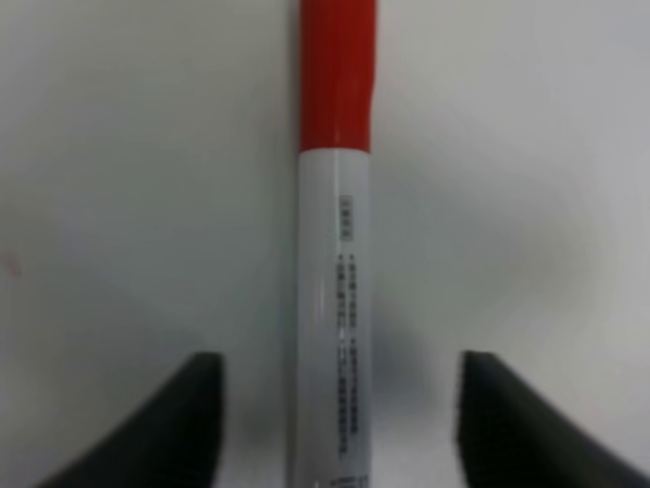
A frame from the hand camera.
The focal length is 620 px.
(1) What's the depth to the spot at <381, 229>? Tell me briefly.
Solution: Estimated at 15.0cm.
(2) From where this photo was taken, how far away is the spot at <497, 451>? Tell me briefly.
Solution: Approximately 9.7cm.
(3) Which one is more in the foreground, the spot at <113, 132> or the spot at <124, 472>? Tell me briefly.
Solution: That would be the spot at <124, 472>.
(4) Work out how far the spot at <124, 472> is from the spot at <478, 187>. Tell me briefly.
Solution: The distance is about 10.8cm.
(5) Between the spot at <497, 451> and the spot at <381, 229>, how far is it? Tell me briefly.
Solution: Just about 6.6cm.
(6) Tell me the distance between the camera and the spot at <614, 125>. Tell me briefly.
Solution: 16.2cm, roughly.
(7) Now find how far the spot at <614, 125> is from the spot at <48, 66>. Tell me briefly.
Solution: Best guess: 14.0cm.
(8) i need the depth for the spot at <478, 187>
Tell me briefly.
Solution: The camera is 15.5cm from the spot at <478, 187>.
